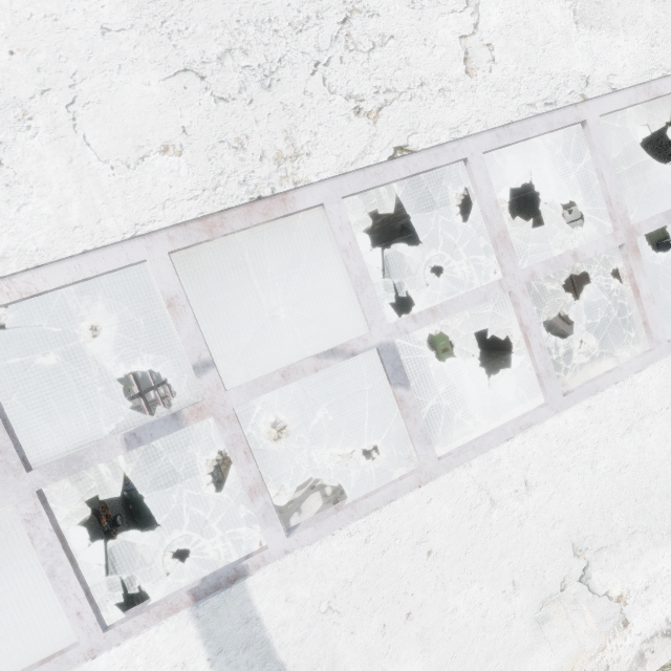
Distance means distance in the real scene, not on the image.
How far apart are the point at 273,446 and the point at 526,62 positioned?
12222 mm

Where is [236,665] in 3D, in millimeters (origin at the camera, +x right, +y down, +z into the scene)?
(-704, 2344, 2385)

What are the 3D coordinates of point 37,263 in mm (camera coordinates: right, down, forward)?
(-1889, -455, 2125)

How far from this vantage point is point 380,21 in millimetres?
2590

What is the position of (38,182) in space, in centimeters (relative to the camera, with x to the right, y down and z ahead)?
(-188, -97, 212)

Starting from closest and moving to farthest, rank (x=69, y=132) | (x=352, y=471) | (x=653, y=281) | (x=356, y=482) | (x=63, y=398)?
(x=69, y=132) < (x=356, y=482) < (x=352, y=471) < (x=653, y=281) < (x=63, y=398)

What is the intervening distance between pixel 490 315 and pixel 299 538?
12765mm

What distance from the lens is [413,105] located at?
8.70ft

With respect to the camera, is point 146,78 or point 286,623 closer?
point 146,78

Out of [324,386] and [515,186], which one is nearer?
[324,386]

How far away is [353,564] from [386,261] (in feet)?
67.5

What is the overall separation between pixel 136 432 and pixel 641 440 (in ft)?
14.1

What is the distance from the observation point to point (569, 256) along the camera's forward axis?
3002mm

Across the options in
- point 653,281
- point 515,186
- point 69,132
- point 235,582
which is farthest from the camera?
point 515,186

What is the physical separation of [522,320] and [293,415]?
14543 mm

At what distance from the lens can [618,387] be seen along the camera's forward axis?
3070 mm

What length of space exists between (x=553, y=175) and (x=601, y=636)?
2411 centimetres

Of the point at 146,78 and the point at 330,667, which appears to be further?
the point at 330,667

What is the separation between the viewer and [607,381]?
10.1ft

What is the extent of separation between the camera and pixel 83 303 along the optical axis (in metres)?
9.13

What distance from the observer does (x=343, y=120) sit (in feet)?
8.31

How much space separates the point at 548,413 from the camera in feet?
9.71

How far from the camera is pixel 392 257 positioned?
21.9m
